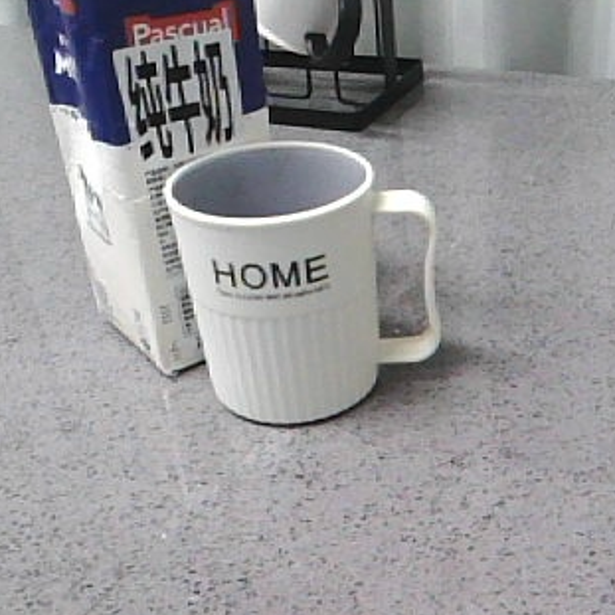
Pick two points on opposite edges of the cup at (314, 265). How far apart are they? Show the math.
Physical span ≈ 11.0 cm
Edge pixels: (284, 143), (349, 406)
Span in pixels = √((349 − 284)² + (406 − 143)²) = 271 px
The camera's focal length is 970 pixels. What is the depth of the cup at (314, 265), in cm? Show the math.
Distance = focal length × physical span / span in pixels = 970 × 11.0 / 271 = 39.4 cm
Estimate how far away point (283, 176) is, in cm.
40.2
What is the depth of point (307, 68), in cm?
74.4
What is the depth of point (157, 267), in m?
0.415
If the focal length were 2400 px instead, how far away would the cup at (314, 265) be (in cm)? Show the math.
Distance = focal length × physical span / span in pixels = 2400 × 11.0 / 271 = 97.4 cm
